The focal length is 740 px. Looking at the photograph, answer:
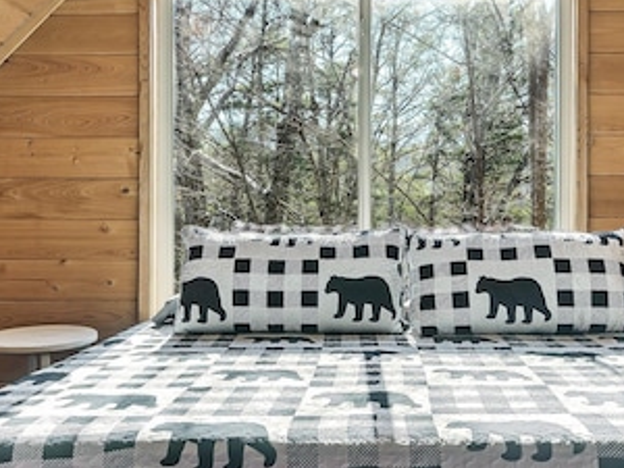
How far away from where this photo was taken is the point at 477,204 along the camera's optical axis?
8.78ft

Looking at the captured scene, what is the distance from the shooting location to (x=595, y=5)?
2.51 m

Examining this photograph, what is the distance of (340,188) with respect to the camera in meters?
2.71

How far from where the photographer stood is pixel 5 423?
1259mm

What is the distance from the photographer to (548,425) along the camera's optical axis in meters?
1.21

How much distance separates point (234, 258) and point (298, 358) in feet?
1.60

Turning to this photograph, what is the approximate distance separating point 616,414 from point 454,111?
5.27ft

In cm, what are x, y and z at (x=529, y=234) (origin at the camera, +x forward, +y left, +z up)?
(220, -66, 0)

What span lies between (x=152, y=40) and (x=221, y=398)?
1621mm

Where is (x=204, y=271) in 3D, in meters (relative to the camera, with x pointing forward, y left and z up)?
(2.14, 0.31, -0.11)

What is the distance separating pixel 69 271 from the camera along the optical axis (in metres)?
2.67

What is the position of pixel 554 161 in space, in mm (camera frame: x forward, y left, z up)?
(2648, -888, 266)

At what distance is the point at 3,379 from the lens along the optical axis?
2.63 meters

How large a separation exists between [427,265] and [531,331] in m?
0.35

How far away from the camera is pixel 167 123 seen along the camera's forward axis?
2726mm

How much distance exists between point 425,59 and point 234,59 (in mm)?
705

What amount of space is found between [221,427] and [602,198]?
5.91 feet

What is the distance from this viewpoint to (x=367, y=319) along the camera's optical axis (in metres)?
2.06

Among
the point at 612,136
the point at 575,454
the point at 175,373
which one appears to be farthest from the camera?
the point at 612,136

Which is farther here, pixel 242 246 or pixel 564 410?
pixel 242 246

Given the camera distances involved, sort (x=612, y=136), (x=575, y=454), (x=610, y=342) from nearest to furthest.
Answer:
(x=575, y=454) < (x=610, y=342) < (x=612, y=136)

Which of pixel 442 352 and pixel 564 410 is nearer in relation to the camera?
pixel 564 410

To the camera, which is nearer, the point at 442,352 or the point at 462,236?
the point at 442,352
